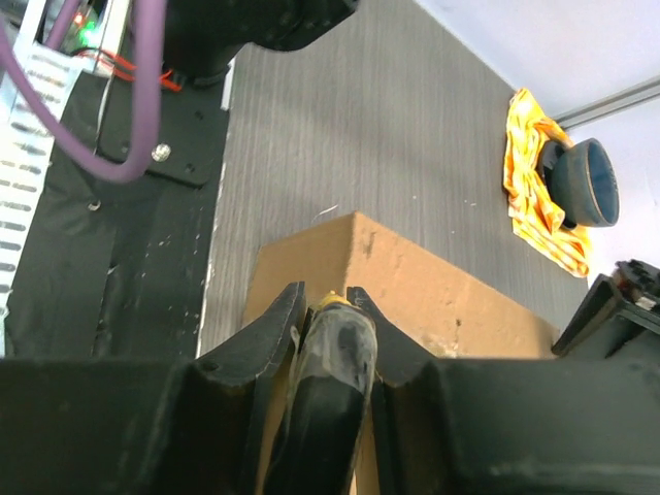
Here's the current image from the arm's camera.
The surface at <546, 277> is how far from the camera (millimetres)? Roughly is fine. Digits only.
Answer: 614
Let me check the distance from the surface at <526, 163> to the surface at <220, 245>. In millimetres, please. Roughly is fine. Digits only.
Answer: 505
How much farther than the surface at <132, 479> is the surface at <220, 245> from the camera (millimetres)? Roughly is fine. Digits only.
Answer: 255
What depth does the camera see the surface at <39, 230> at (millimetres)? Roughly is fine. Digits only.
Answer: 215
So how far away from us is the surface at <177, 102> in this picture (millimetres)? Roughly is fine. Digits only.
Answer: 272
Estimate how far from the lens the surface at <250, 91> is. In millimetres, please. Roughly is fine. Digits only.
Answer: 324
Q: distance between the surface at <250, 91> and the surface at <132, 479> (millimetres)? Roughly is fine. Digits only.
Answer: 332
